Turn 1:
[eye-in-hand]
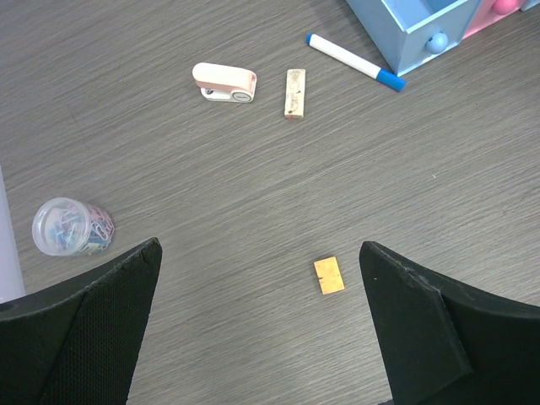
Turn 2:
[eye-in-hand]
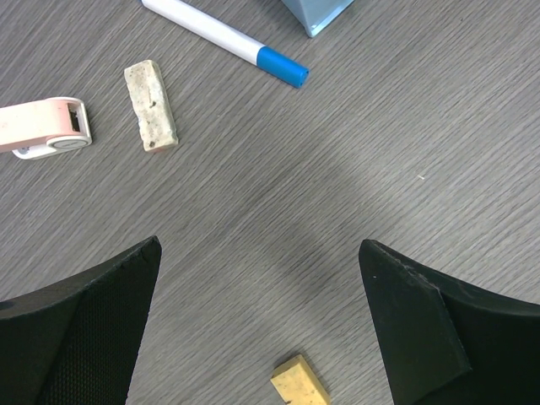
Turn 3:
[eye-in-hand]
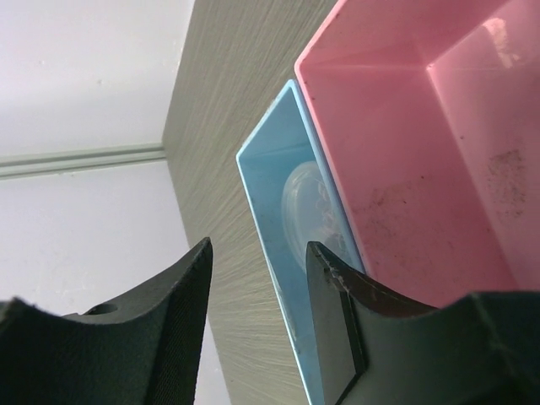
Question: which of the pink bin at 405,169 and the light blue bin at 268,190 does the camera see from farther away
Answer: light blue bin

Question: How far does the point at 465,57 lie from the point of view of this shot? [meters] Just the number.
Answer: 0.132

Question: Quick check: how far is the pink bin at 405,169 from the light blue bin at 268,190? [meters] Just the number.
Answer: 0.079

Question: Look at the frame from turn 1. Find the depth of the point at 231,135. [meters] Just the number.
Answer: 0.373

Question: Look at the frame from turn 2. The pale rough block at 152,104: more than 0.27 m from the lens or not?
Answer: Nope.

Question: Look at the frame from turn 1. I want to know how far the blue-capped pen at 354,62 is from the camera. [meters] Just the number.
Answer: 0.357

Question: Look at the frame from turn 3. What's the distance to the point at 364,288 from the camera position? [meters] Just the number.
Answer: 0.089

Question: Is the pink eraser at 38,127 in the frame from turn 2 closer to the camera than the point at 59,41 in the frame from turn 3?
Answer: Yep.

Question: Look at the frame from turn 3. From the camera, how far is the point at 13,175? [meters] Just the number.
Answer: 0.579

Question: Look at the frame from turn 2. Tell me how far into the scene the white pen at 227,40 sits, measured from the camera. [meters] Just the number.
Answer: 0.195

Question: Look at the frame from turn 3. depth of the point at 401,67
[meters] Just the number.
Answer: 0.142

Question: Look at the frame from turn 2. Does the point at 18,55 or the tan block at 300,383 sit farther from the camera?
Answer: point at 18,55

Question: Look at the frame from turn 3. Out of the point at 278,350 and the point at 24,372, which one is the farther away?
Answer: point at 278,350

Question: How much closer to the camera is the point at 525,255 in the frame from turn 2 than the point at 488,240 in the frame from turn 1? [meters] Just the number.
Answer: 0.133

